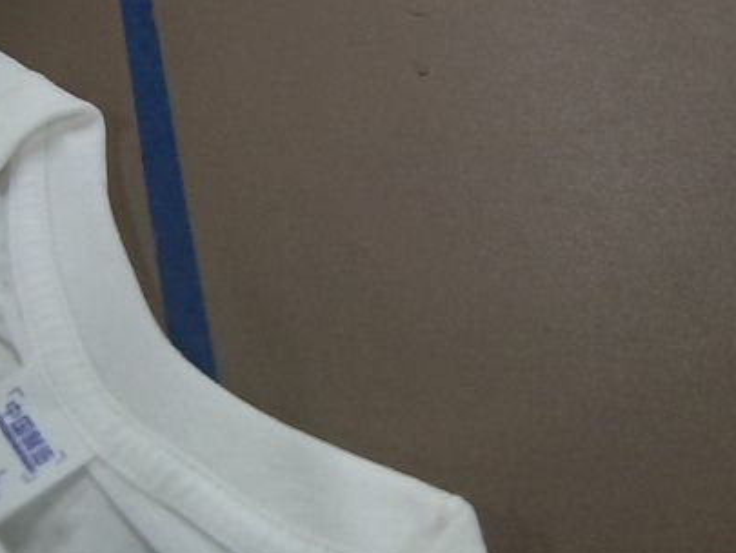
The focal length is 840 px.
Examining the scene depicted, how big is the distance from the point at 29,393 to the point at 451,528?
4.11 inches

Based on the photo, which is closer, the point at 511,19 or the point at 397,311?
the point at 397,311

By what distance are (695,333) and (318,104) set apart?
11.1 cm

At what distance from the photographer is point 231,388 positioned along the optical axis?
0.194m

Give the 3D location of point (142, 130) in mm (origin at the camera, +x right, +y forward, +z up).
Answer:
(-62, 232, 41)

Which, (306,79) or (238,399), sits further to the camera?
(306,79)

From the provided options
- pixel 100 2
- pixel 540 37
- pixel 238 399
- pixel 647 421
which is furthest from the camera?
pixel 100 2

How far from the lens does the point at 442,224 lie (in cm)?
20.0

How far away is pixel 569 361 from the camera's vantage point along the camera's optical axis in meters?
0.180

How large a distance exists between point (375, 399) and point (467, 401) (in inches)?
0.79

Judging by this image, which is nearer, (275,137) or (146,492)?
(146,492)

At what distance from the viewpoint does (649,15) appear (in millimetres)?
214

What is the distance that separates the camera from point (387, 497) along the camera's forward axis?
0.574ft

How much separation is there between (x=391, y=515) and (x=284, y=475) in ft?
0.081

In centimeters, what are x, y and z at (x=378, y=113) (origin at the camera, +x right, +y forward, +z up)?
(0.3, 21.8, 4.3)

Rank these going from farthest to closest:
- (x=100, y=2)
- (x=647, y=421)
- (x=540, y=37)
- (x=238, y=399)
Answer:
(x=100, y=2) > (x=540, y=37) > (x=238, y=399) > (x=647, y=421)

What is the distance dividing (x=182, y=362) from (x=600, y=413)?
0.309 ft

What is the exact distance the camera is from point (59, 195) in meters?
0.227

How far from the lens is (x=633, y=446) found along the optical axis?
0.558 feet

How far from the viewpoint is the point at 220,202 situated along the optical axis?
21.6 cm

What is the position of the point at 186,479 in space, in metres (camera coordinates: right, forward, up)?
(-0.039, 0.185, -0.043)

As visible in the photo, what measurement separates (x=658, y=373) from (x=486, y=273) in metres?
0.043

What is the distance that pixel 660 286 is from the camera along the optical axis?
0.600 ft
